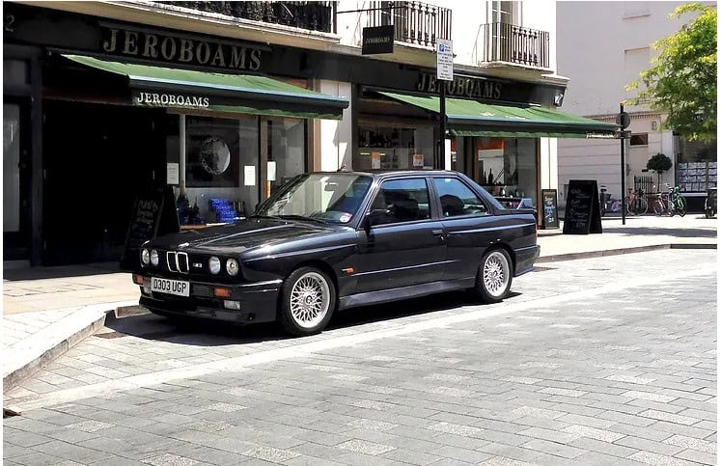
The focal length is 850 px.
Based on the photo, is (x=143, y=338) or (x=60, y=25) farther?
(x=60, y=25)

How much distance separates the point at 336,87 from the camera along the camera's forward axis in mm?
16984

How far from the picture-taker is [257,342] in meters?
7.98

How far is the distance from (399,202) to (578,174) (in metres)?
30.8

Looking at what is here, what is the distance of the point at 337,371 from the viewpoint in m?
6.64

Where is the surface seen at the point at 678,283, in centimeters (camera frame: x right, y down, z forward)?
(437, 69, 1170)

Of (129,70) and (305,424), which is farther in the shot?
(129,70)

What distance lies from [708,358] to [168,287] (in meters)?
4.84

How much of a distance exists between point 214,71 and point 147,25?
1.48 m

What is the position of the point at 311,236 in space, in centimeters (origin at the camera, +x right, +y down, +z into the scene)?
(-48, 4, 822)

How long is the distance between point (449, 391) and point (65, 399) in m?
2.69

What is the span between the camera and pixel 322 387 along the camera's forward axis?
20.1 ft

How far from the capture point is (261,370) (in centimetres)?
682

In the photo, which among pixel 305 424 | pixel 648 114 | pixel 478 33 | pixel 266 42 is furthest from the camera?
pixel 648 114

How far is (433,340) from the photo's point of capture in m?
7.96

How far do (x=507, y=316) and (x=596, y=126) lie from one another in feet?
41.9

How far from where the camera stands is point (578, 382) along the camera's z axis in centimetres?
604

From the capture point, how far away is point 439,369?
664 centimetres

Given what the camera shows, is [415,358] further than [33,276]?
No

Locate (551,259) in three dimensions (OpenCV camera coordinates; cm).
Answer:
(354, 48, 1574)

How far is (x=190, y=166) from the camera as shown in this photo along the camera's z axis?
14789 mm

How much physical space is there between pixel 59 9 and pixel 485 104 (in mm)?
10729

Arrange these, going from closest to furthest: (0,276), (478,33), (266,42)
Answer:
(0,276)
(266,42)
(478,33)
